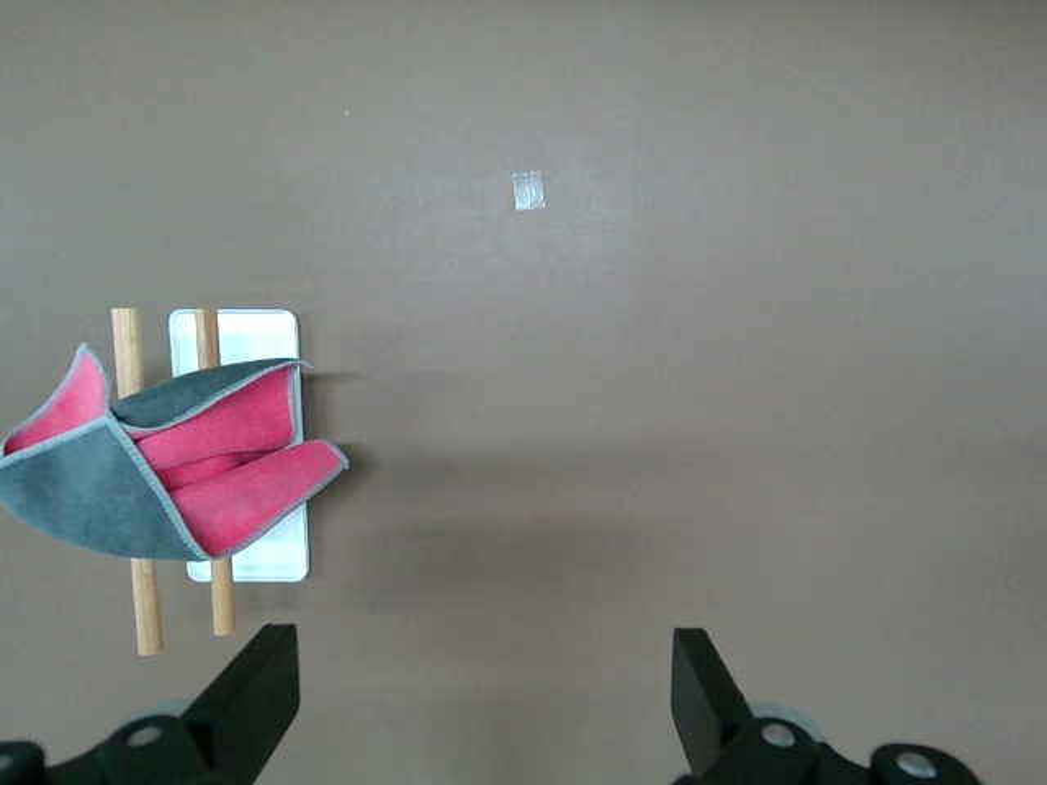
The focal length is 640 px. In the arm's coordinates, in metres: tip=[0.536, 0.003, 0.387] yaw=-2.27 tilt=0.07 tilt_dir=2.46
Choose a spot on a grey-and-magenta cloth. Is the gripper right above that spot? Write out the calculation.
Grey-and-magenta cloth: at (184, 470)
Where the gripper would land: (515, 400)
Gap right in the picture ≈ -0.223 m
Gap up in the picture ≈ -0.022 m
Picture right, in the arm's axes = (cos(yaw), sin(yaw)) = (cos(-2.27), sin(-2.27)) = (-0.644, -0.765)
Picture up, in the arm's axes = (-sin(yaw), cos(yaw)) = (0.765, -0.644)
Move = gap right × picture right + gap up × picture up = -0.223 × (-0.644, -0.765) + (-0.022) × (0.765, -0.644) = (0.127, 0.185) m
Target = tip + move = (0.536, 0.003) + (0.127, 0.185) = (0.663, 0.188) m
Distance to move = √(0.127² + 0.185²) = 0.224 m
Lined up (within 0.02 m)? 0.224 ≥ 0.02, so no
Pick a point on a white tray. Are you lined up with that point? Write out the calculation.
White tray: at (252, 334)
Where the gripper would land: (515, 400)
Gap right in the picture ≈ -0.220 m
Gap up in the picture ≈ 0.063 m
Picture right, in the arm's axes = (cos(yaw), sin(yaw)) = (cos(-2.27), sin(-2.27)) = (-0.644, -0.765)
Picture up, in the arm's axes = (-sin(yaw), cos(yaw)) = (0.765, -0.644)
Move = gap right × picture right + gap up × picture up = -0.220 × (-0.644, -0.765) + 0.063 × (0.765, -0.644) = (0.190, 0.128) m
Target = tip + move = (0.536, 0.003) + (0.190, 0.128) = (0.726, 0.131) m
Distance to move = √(0.190² + 0.128²) = 0.229 m
Lined up (within 0.02 m)? 0.229 ≥ 0.02, so no
